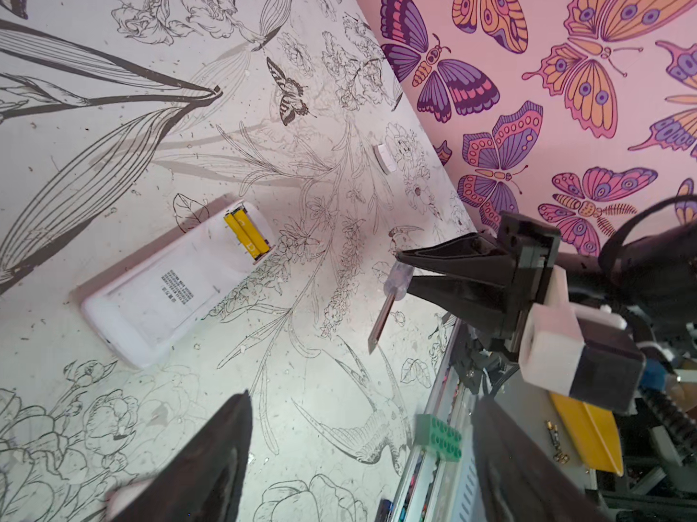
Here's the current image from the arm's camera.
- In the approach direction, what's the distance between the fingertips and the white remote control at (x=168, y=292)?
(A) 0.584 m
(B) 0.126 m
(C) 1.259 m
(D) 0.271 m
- B
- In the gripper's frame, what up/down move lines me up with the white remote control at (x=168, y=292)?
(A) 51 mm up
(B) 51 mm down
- B
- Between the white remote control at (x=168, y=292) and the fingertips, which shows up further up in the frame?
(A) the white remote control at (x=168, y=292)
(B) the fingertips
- A
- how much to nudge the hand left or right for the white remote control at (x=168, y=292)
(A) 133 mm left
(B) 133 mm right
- A
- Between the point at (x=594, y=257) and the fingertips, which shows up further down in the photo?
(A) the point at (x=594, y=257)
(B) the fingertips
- B
